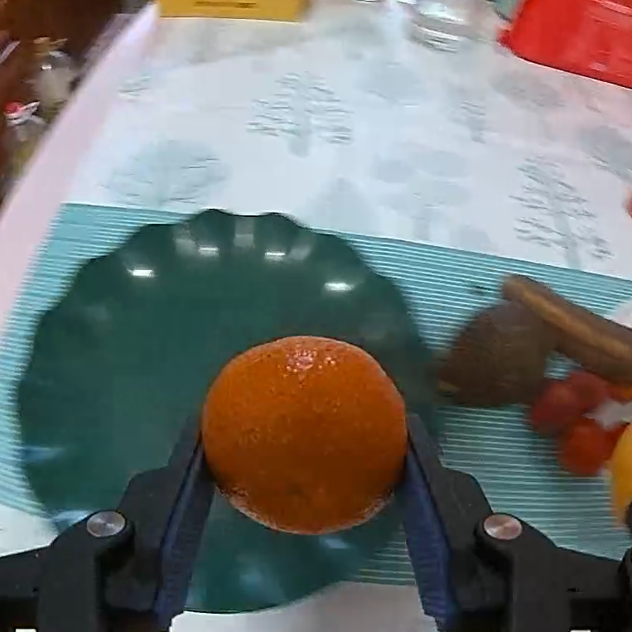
Q1. To place the brown banana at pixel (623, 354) at the green scalloped plate at pixel (131, 351), which direction across the image would it travel, left or right?
A1. left

Q2. Getting the small orange at pixel (301, 418) to the cherry tomato at pixel (586, 448) means moving it which way on screen, right or left?
A2. right

Q3. Is the small orange at pixel (301, 418) narrow enough for a parallel gripper with a 3 cm stroke?
A3. no

Q4. Tell me whether the cherry tomato at pixel (586, 448) needs to go down or up in the image to reach the green scalloped plate at pixel (131, 351).
A4. up

Q5. Relative to where the small orange at pixel (301, 418) is, is the cherry tomato at pixel (586, 448) farther from the lens or closer to it?
A5. farther

Q6. Judging by depth from the camera, is the green scalloped plate at pixel (131, 351) closer or farther than the small orange at pixel (301, 418)?
A6. farther

